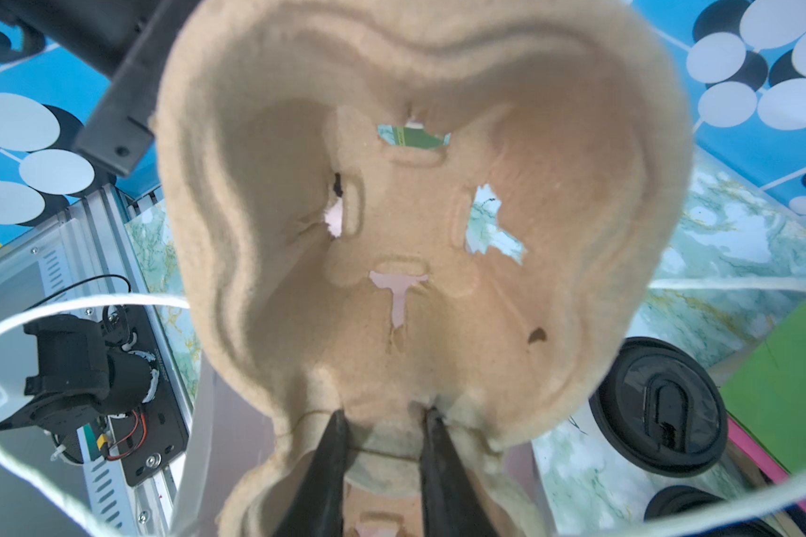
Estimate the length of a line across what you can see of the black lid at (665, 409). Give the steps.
Real span ≈ 8.4 cm
Opposite edges: (634, 463), (695, 361)
Span in the image = √((695 - 634)² + (463 - 361)²) = 119 px
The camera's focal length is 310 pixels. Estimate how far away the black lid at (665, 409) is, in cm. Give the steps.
Distance from the camera = focal length · real span / span in the image = 310 · 8.4 / 119 = 21.9 cm
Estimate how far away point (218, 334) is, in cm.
8.2
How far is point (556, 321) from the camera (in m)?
0.080
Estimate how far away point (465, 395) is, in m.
0.095
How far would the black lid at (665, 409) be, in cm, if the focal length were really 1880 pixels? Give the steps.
Distance from the camera = focal length · real span / span in the image = 1880 · 8.4 / 119 = 132.7 cm
